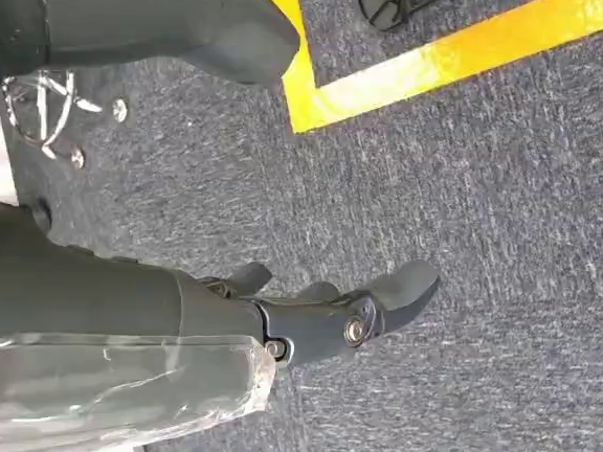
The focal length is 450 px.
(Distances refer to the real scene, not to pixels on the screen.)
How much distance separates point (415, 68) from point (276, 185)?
289 millimetres

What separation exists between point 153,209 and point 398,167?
1.809 feet

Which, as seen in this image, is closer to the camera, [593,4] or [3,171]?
[593,4]

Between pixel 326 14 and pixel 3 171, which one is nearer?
pixel 326 14

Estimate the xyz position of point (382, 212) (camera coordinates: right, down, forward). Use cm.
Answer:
(11.9, -1.9, 66.0)

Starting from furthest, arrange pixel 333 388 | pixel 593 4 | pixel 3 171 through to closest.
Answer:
pixel 3 171, pixel 333 388, pixel 593 4

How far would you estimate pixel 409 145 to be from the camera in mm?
624

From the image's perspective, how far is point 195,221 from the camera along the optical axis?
0.890 m

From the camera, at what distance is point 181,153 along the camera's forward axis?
886 mm

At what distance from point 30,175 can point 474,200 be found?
1.157m

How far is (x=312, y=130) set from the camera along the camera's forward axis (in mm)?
711

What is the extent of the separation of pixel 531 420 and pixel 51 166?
117.9 cm

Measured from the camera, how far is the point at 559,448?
0.566 metres

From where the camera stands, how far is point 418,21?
23.43 inches

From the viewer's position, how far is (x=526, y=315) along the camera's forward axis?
565 mm

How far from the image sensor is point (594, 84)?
0.493 metres

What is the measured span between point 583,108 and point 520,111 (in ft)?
0.216

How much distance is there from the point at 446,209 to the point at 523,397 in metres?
0.267

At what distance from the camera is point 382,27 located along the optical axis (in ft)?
2.029

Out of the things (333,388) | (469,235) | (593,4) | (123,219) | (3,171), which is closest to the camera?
(593,4)

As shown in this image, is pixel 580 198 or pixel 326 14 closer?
pixel 580 198

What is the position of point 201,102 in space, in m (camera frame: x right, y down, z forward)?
(-0.183, -0.228, 0.839)

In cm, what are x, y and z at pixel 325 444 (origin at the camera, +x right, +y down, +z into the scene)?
(4.1, 38.0, 77.8)
